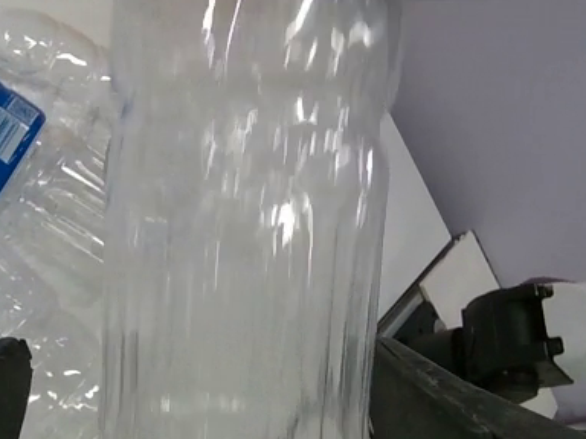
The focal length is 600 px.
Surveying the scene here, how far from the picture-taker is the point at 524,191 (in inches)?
30.14

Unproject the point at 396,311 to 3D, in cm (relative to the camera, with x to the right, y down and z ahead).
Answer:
(10.2, 9.3, 60.7)

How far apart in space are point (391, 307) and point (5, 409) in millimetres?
508

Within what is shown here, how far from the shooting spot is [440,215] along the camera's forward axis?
0.764m

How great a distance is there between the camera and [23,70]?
0.332m

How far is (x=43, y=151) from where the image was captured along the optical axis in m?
0.352

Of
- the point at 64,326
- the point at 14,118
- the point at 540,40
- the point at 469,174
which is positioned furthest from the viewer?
the point at 469,174

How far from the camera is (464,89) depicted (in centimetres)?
75.9

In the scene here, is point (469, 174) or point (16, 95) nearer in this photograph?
point (16, 95)

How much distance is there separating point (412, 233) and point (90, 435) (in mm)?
461

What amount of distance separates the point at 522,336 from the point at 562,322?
0.095ft

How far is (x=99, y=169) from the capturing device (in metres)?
0.380

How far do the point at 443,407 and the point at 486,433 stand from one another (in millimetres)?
13

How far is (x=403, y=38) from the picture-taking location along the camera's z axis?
0.772m

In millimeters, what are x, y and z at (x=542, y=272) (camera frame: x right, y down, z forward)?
(311, 68, 788)

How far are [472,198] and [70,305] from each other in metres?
0.592

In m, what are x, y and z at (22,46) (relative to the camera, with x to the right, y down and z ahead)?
(-0.145, -0.093, 0.315)

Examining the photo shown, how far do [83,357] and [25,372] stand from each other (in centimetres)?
19.8

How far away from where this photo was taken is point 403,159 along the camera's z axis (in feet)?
2.418

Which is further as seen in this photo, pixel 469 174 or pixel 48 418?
pixel 469 174

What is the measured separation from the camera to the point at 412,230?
691mm

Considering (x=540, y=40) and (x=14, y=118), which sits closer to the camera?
(x=14, y=118)

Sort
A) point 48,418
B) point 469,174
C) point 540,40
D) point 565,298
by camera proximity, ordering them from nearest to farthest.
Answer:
point 48,418 → point 565,298 → point 540,40 → point 469,174
